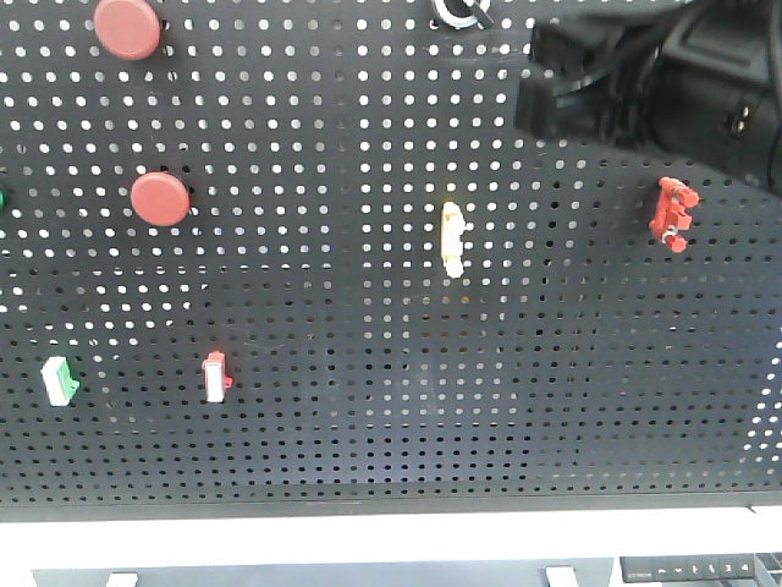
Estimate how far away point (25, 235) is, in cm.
44.6
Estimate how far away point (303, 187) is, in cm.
43.8
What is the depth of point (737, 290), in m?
0.489
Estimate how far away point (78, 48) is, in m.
0.392
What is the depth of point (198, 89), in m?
0.408
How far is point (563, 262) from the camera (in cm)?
47.3
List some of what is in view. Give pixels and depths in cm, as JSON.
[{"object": "black perforated pegboard panel", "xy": [260, 259], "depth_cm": 46.2}]
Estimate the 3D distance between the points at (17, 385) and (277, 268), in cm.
25.1
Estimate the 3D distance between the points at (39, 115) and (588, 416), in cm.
49.5
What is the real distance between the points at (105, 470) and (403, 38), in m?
0.455
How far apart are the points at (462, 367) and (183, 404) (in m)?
0.243
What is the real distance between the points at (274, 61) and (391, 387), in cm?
27.5
